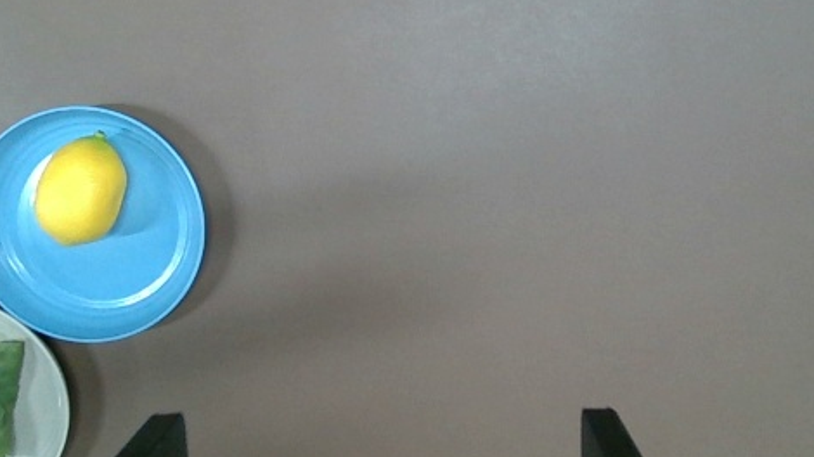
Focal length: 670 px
what in-plane offset gets the end effector aligned with the lemon in the wrist cam view -> 249 mm left, 12 mm up.
